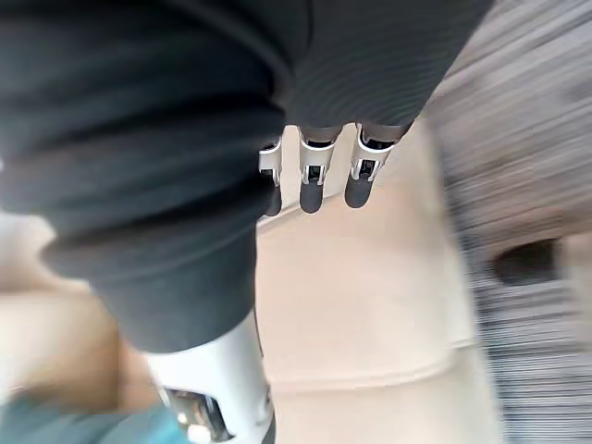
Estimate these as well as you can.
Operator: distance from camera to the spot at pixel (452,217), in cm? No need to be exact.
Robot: 55 cm
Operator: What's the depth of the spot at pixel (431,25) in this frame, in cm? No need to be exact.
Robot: 6 cm
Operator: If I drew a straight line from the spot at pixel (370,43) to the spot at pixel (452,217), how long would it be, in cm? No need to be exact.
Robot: 57 cm
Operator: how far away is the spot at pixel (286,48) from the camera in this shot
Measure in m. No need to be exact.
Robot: 0.05 m
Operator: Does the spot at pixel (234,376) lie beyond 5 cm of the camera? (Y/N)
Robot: Y
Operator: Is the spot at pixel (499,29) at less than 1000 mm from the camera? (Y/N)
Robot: Y
